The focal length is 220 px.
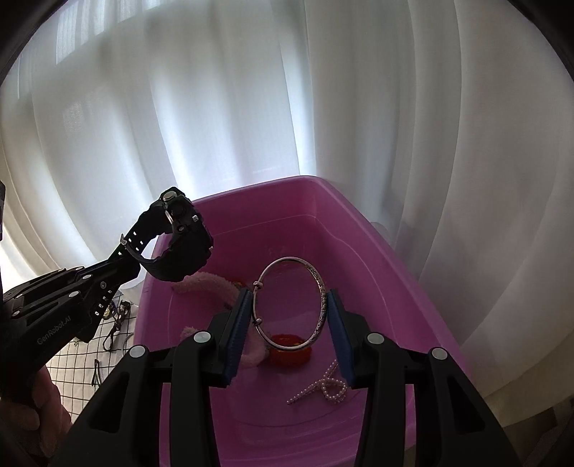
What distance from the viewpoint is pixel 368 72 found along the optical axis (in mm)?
222

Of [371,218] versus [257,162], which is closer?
[257,162]

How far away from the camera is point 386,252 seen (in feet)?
0.69

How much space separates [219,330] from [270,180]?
32.6 centimetres

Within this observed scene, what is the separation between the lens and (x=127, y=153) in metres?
0.29

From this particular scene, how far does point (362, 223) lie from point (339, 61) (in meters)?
0.22

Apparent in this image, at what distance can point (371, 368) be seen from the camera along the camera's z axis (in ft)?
0.21

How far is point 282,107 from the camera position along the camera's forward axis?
0.978ft

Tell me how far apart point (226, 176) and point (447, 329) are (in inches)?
15.10

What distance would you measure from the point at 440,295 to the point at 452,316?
33mm

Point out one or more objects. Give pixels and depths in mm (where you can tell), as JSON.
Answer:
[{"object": "pearl bow clip", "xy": [323, 385], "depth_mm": 257}, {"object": "pink fluffy band", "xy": [211, 284]}, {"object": "watch", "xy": [179, 240], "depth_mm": 125}, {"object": "red bracelet", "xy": [289, 350]}, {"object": "bin", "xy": [380, 251], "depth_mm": 215}, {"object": "silver bangle", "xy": [290, 301]}]

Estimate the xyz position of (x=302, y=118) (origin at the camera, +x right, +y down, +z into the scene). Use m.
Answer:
(0.024, -0.213, 0.329)

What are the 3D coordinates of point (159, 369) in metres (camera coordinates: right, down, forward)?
(-0.047, 0.045, 0.060)

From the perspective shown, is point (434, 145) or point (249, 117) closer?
point (434, 145)

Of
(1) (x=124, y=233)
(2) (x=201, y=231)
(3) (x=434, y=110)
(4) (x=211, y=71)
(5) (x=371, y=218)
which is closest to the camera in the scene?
(2) (x=201, y=231)

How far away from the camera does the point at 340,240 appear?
0.31m

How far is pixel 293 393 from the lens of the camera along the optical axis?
26.7cm

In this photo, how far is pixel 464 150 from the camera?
0.14 m
